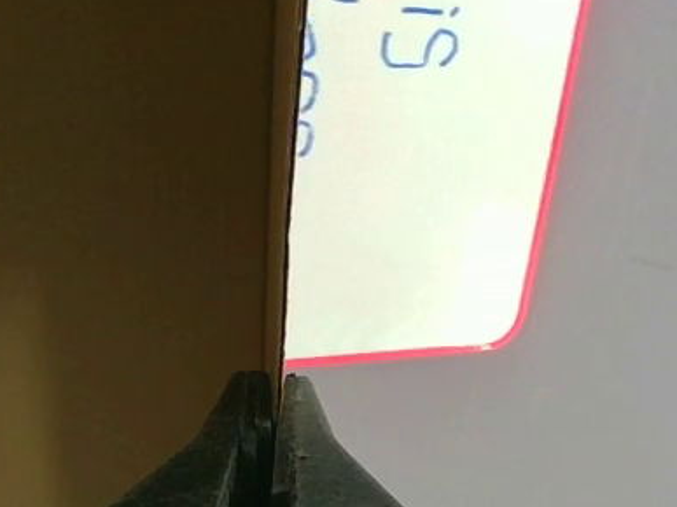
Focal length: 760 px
By my estimate, pixel (x=97, y=145) is 15.7 centimetres from the camera.
By my estimate, pixel (x=4, y=387) is 18.0 centimetres from the camera.
By my estimate, pixel (x=434, y=79) is 43.1 centimetres from the camera.
By my estimate, pixel (x=35, y=163) is 15.9 centimetres from the camera.
By my estimate, pixel (x=352, y=34) is 39.9 centimetres from the camera.
By my estimate, pixel (x=441, y=481) is 55.9 centimetres from the camera.
